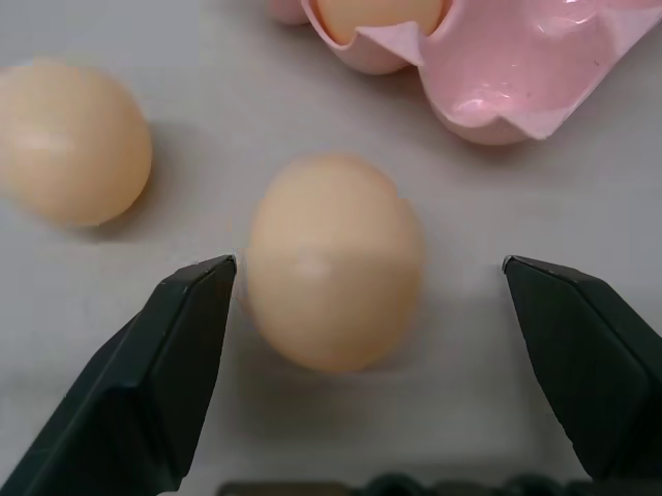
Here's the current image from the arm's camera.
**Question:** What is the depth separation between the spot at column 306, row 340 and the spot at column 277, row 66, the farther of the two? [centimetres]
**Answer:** Looks like 6.8 centimetres.

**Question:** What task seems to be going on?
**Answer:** picking up an egg

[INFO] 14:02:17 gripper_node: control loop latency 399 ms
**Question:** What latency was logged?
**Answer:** 399 ms

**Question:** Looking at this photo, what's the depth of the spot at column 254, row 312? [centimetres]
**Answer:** The depth is 8.2 centimetres.

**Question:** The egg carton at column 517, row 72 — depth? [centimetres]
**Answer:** Depth: 12.4 centimetres.

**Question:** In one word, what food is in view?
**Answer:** eggs

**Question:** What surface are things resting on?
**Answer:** a plain light grey surface

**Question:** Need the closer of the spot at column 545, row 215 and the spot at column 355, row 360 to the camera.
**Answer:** Pretty sure it's the spot at column 355, row 360.

